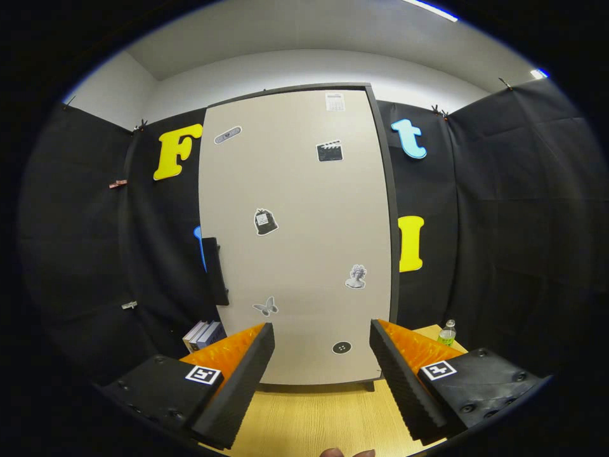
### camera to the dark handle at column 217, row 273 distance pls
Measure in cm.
Roughly 36.9 cm.

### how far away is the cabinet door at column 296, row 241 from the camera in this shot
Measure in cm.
It's 36.9 cm away.

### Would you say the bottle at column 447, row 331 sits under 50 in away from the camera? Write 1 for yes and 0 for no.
1

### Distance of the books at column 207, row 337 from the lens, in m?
Roughly 0.494 m.

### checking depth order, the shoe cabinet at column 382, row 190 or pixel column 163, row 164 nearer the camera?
The shoe cabinet at column 382, row 190 is in front.

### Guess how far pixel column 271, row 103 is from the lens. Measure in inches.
Pixel column 271, row 103 sits about 14.3 in away.

